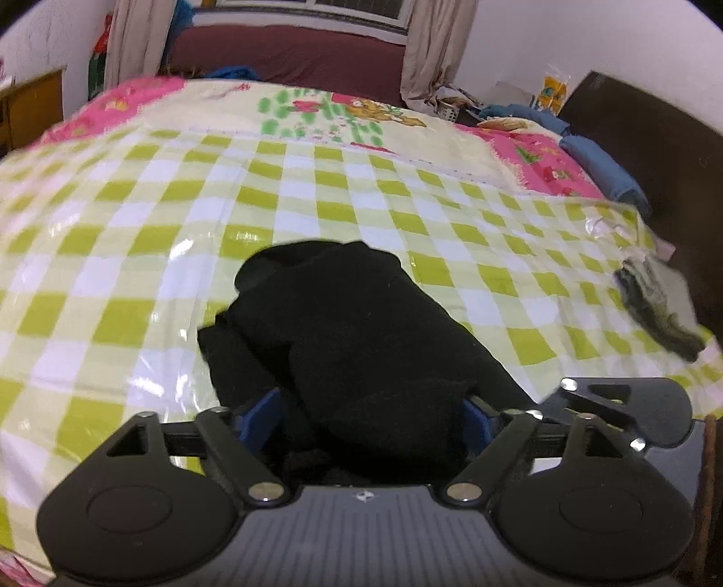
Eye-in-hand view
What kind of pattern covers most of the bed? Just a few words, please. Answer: Yellow-green and white checks
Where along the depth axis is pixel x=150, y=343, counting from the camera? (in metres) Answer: 0.234m.
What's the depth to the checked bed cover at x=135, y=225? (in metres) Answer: 0.313m.
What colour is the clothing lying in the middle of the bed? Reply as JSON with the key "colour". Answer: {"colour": "black"}
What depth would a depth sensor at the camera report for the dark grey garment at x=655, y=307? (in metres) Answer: 0.452m.
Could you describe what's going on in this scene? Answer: A gripper with dark jaws is positioned over a bed, at a bundled dark piece of clothing. The bed is covered with a patterned sheet, and other bits of fabric lie near its edges. Behind it are a window and curtains.
